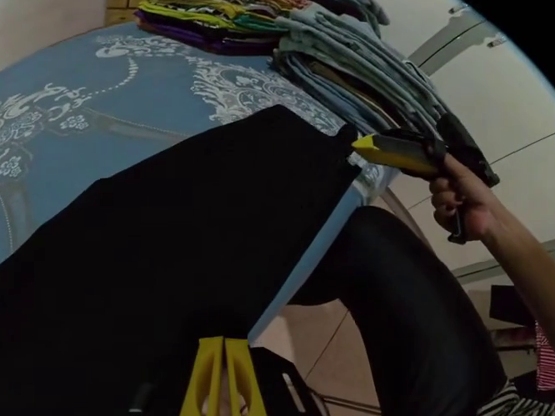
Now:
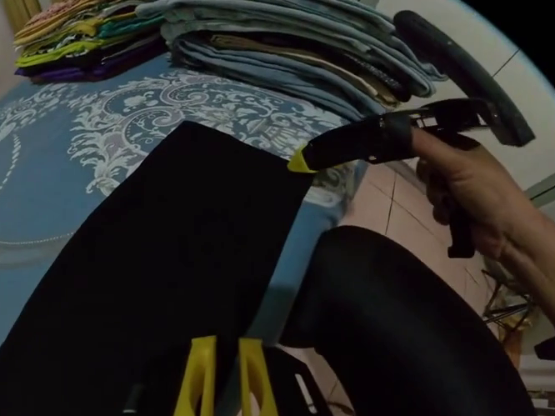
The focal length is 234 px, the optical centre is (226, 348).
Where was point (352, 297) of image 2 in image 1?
[376, 241]
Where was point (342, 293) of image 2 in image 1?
[370, 238]
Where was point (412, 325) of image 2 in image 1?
[412, 261]
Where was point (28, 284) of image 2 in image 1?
[142, 152]
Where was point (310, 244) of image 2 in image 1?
[350, 210]
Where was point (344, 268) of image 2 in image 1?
[372, 225]
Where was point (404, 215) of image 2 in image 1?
hidden
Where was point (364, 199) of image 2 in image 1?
hidden
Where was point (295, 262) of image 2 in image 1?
[341, 215]
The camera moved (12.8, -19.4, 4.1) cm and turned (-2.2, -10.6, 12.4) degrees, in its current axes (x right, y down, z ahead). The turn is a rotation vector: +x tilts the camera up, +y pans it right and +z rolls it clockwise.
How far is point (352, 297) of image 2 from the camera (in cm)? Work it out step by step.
Same point in image 1: (376, 241)
Lens distortion: too large to triangulate
Depth by eye ≈ 22.9 cm
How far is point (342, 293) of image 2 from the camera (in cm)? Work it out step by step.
Same point in image 1: (370, 238)
Lens distortion: too large to triangulate
Depth by eye ≈ 23.7 cm
